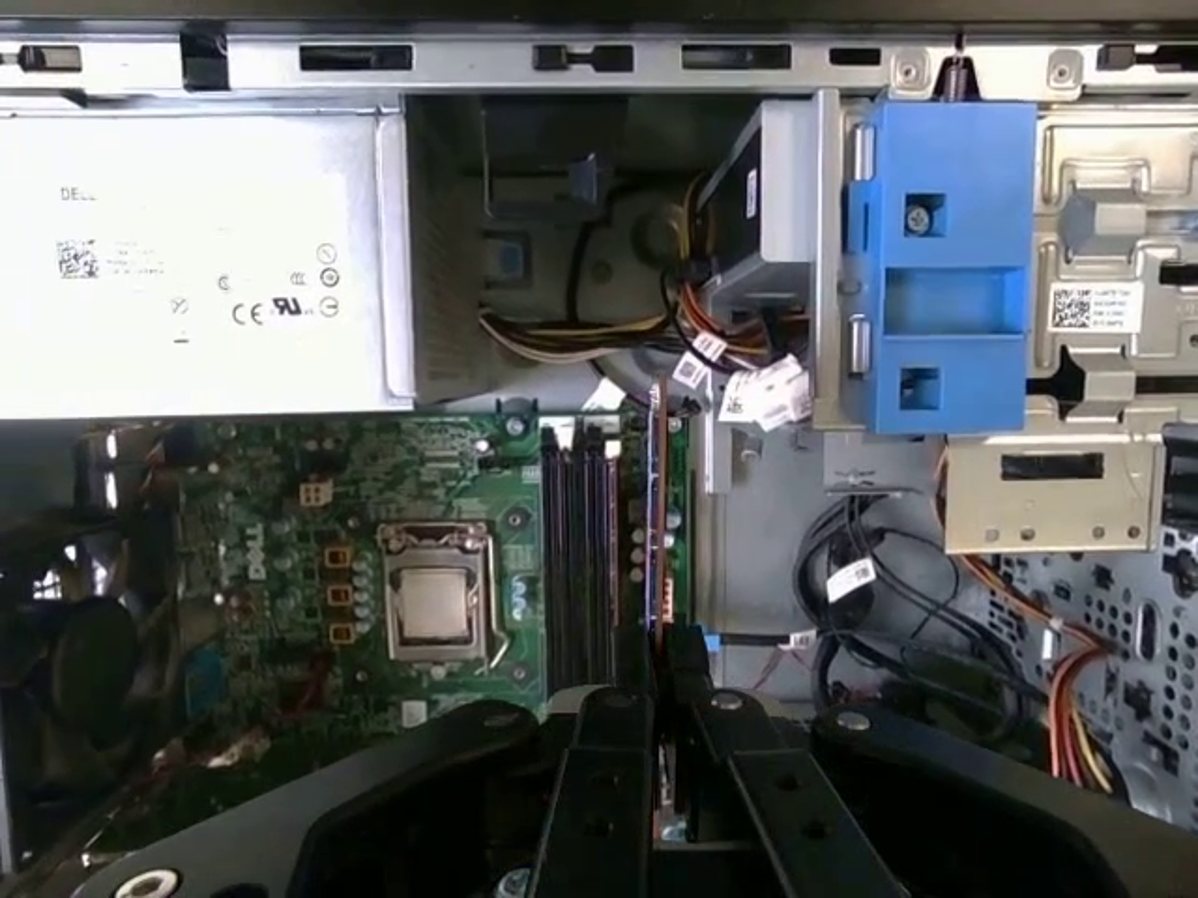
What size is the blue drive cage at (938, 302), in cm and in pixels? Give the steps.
Actual span ≈ 8.1 cm
Edge pixels: (936, 432), (942, 103)
Apparent span = √((942 - 936)² + (432 - 103)²) = 329 px
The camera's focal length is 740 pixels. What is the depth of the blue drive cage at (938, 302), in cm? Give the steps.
Distance from the camera = focal length × actual span / apparent span = 740 × 8.1 / 329 = 18.2 cm
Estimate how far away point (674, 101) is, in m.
0.191
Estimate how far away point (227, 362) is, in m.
0.194
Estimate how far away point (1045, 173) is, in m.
0.191
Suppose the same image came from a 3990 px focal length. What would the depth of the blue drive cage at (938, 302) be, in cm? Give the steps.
Distance from the camera = focal length × actual span / apparent span = 3990 × 8.1 / 329 = 98.2 cm
